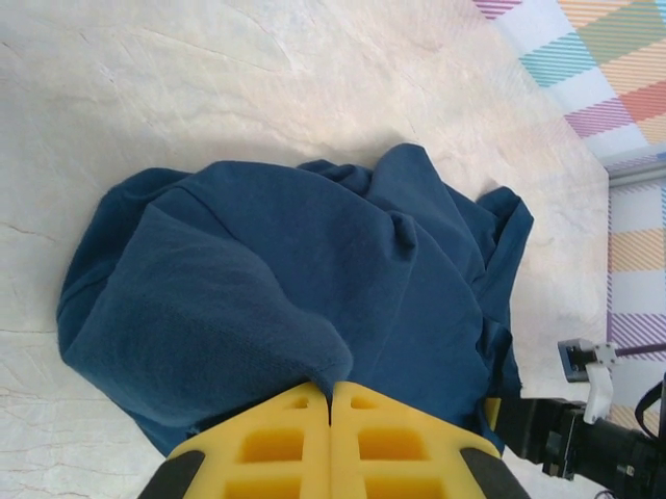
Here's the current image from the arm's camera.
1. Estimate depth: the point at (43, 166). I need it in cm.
22.7 cm
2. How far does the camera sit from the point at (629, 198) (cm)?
86.3 cm
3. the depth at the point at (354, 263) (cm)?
27.4 cm
